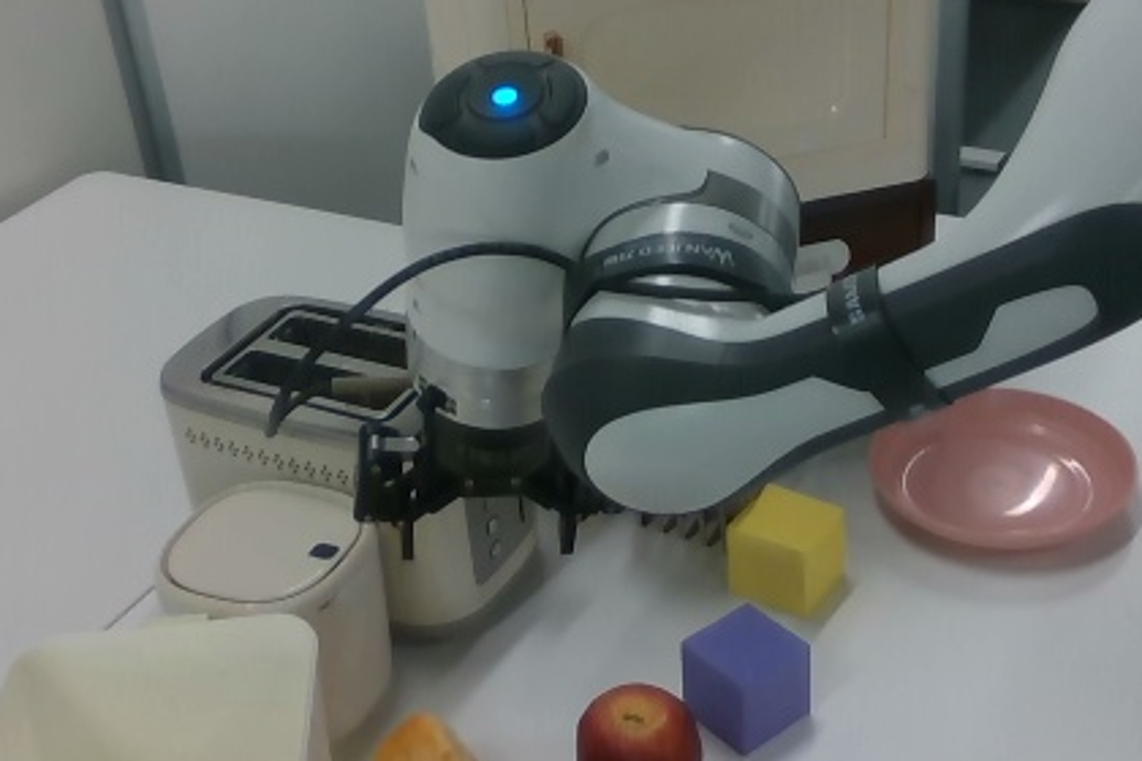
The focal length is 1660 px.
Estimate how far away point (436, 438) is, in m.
0.844
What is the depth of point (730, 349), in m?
0.643
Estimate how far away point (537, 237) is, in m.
0.702
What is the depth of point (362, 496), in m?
0.897
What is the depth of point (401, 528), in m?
0.935
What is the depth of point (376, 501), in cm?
90.2
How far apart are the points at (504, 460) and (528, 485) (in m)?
0.053
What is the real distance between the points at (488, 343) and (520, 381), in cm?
3.1
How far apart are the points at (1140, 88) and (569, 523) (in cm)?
44.3
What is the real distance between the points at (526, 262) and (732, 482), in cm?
13.1
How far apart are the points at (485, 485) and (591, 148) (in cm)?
26.7
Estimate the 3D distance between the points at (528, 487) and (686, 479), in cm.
23.6
